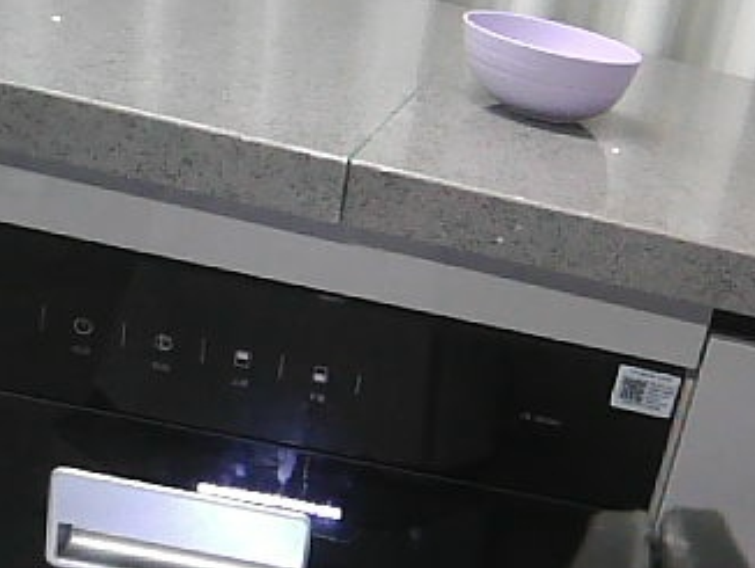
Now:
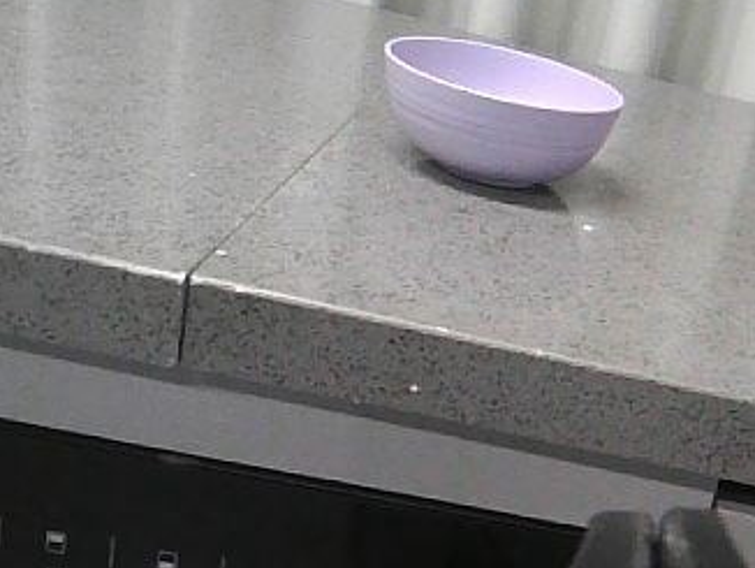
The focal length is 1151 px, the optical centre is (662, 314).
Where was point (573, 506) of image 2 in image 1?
[606, 335]
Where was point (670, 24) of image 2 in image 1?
[678, 14]
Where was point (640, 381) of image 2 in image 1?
[655, 235]
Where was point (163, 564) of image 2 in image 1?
[317, 376]
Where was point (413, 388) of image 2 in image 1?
[499, 240]
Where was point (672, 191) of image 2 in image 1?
[679, 132]
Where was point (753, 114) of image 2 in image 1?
[749, 87]
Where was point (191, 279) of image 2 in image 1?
[351, 161]
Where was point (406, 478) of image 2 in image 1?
[490, 311]
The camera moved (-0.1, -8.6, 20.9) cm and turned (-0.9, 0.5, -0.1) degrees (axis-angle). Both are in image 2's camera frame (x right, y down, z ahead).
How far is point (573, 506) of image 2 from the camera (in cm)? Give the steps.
Match in image 1: (606, 335)
Lens distortion: small
With the camera's turn undone = (606, 335) rotated by (0.9, -0.5, 0.1) degrees = (596, 317)
Disparity in y = 317 - 506 = -189 px
Pixels from centre = 317 - 314 = 3 px
Depth = (focal length * move down - pixels from centre * move ahead) / disparity = (1151 * (-8.6) - 3 * 20.9) / (-189) = (-9898.6 - 62.7) / (-189) = -9961.3 / (-189) = 52.7 cm
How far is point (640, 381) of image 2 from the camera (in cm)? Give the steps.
Match in image 1: (655, 235)
Lens distortion: small
With the camera's turn undone = (655, 235) rotated by (0.9, -0.5, 0.1) degrees = (645, 217)
Disparity in y = 217 - 381 = -164 px
Pixels from centre = 217 - 314 = -97 px
Depth = (focal length * move down - pixels from centre * move ahead) / disparity = (1151 * (-8.6) - (-97) * 20.9) / (-164) = (-9898.6 - (-2027.3)) / (-164) = -7871.3 / (-164) = 48.0 cm
